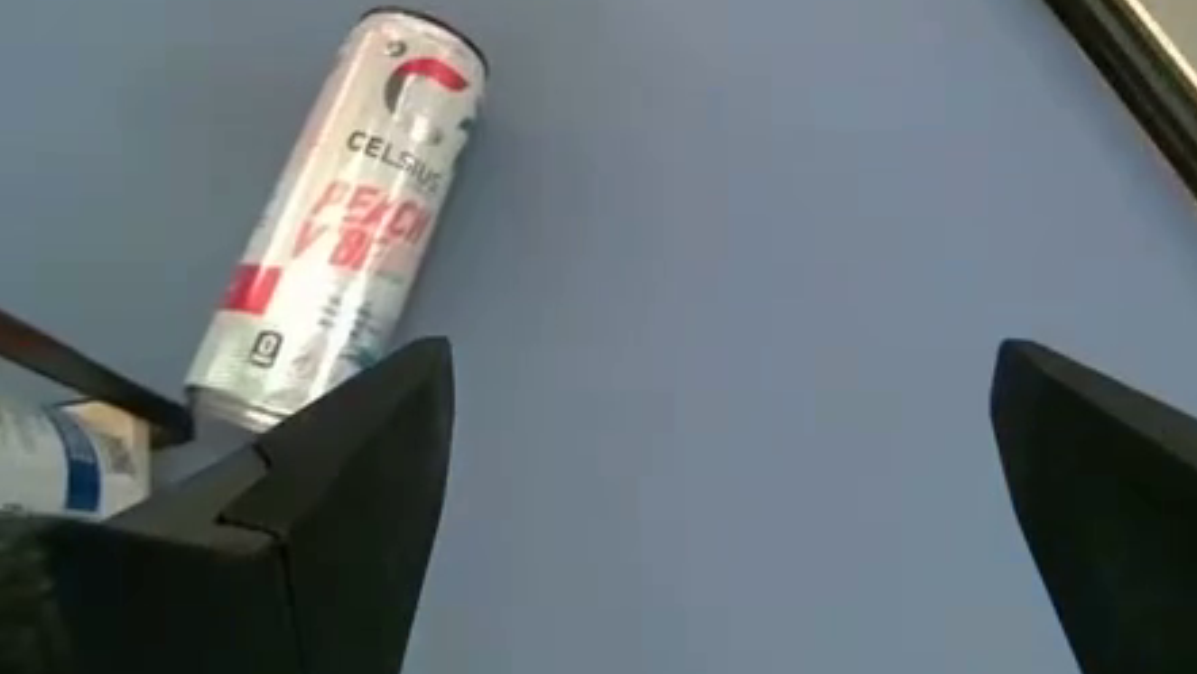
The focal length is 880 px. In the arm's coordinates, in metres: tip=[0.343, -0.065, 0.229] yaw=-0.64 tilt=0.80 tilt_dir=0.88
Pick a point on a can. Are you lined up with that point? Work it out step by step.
Can: pixel (342, 223)
Spot straight below the gripper: (648, 546)
Gap right in the image ≈ -0.107 m
Gap up in the image ≈ 0.096 m
Image right, in the arm's axes = (cos(yaw), sin(yaw)) = (cos(-0.64), sin(-0.64)) = (0.802, -0.597)
Image up, in the arm's axes = (-sin(yaw), cos(yaw)) = (0.597, 0.802)
Move = gap right · image right + gap up · image up = -0.107 · (0.802, -0.597) + 0.096 · (0.597, 0.802) = (-0.029, 0.141) m
Goal = tip + move = (0.343, -0.065) + (-0.029, 0.141) = (0.314, 0.076) m
Length of the move = √((-0.029)² + 0.141²) = 0.144 m
Lined up (within 0.02 m)? 0.144 ≥ 0.02, so no
